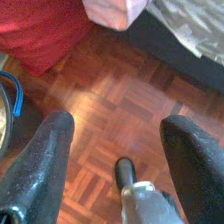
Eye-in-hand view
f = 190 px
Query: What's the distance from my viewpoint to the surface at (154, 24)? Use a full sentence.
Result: The range from the camera to the surface at (154, 24) is 20.8 inches.
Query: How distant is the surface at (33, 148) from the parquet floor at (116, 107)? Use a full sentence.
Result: Taking depth into account, the parquet floor at (116, 107) and the surface at (33, 148) are 25.2 inches apart.
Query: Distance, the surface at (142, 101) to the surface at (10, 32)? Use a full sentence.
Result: The direct distance between the surface at (142, 101) and the surface at (10, 32) works out to 18.4 inches.
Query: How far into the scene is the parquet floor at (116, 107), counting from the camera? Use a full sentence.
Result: Relative to the camera, the parquet floor at (116, 107) sits at a depth of 27.6 inches.
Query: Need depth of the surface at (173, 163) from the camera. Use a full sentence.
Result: From where the picture was taken, the surface at (173, 163) is about 3.5 inches away.
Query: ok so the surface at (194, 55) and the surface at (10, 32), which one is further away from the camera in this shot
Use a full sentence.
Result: Of the surface at (194, 55) and the surface at (10, 32), the more distant from the viewpoint is the surface at (194, 55).
